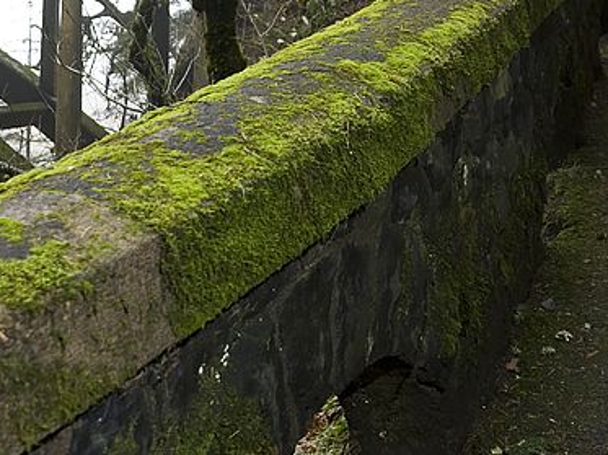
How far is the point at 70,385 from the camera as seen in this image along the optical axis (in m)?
1.86

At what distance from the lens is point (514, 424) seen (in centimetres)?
415

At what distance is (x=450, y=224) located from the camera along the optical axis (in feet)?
12.7

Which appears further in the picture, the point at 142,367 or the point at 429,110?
the point at 429,110

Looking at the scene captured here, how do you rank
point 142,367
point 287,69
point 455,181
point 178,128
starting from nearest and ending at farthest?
1. point 142,367
2. point 178,128
3. point 287,69
4. point 455,181

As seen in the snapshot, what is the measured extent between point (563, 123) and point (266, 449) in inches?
156

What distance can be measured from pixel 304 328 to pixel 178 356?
57 centimetres

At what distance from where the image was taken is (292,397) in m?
2.66

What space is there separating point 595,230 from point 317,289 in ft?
10.4

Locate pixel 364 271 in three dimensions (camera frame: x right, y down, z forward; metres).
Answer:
(0.16, 0.12, 3.07)

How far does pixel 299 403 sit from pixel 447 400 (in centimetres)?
127

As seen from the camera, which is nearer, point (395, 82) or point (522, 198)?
point (395, 82)

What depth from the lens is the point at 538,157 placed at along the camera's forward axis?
5157 mm

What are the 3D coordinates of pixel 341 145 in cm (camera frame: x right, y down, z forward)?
(9, -20, 282)

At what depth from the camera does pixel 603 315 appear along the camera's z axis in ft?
15.9

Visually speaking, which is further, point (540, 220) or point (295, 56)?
point (540, 220)

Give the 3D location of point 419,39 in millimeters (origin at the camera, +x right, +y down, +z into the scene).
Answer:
(377, -615, 3712)

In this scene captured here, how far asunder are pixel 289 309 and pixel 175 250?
0.55 m

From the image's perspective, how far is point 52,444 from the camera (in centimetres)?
186

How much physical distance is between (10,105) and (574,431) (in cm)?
1917

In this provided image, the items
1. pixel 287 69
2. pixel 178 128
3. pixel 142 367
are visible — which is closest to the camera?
pixel 142 367

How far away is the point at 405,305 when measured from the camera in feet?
11.2

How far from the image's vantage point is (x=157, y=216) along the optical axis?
7.01 feet
